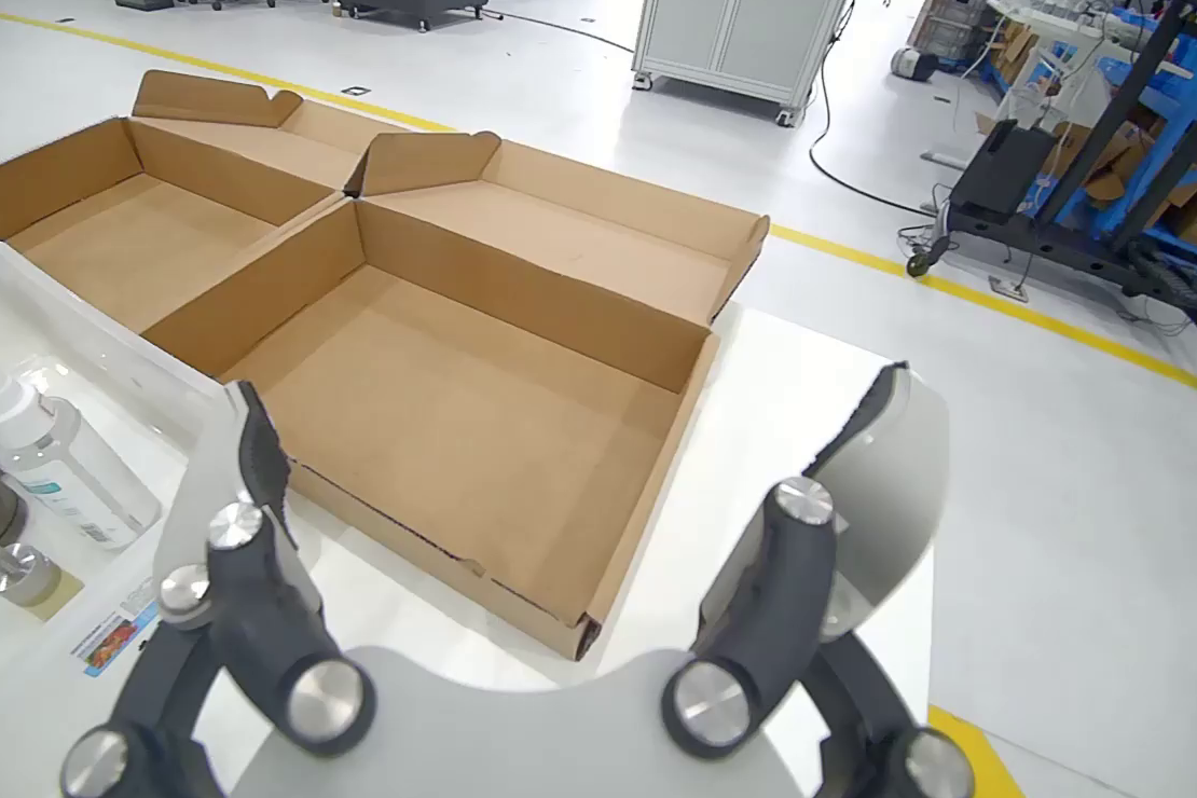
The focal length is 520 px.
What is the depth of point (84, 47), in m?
2.636
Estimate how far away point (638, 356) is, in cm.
39.2
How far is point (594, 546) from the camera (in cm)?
30.6
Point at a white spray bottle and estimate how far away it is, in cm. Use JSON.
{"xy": [55, 456], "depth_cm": 23.4}
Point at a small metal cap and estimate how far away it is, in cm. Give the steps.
Location: (19, 574)
Opposite edges: (3, 596), (35, 548)
Span in the image = √((35 - 3)² + (596 - 548)²) = 58 px
Actual span ≈ 2.6 cm
Distance from the camera = focal length × actual span / span in the image = 520 × 2.6 / 58 = 23.3 cm
